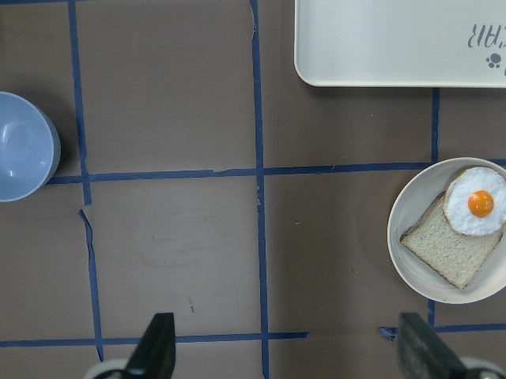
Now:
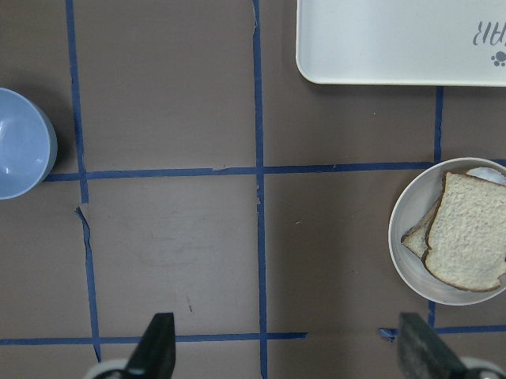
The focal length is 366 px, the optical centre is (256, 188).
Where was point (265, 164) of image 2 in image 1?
[265, 166]
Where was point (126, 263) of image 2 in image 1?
[128, 264]
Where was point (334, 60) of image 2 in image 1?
[331, 63]
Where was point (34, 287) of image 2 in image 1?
[37, 288]
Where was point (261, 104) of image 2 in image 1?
[260, 107]
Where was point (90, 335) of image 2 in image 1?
[93, 337]
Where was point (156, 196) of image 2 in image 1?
[157, 197]
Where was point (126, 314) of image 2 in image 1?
[129, 315]
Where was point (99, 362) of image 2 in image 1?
[100, 362]
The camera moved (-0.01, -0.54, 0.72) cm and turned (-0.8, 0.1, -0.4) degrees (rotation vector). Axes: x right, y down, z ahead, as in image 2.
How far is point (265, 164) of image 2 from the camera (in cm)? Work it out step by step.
Same point in image 1: (265, 166)
Lens distortion: small
Corrected for the turn = (265, 166) rotated by (0.8, -0.1, 0.4) degrees = (265, 161)
Disparity in y = 161 - 164 = -3 px, too small to triangulate
Depth by eye ≈ 49.7 cm
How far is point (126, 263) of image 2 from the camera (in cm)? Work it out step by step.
Same point in image 1: (128, 264)
Lens distortion: small
Corrected for the turn = (128, 264) rotated by (0.8, -0.1, 0.4) degrees = (127, 258)
Disparity in y = 258 - 263 = -5 px, too small to triangulate
Depth by eye ≈ 51.3 cm
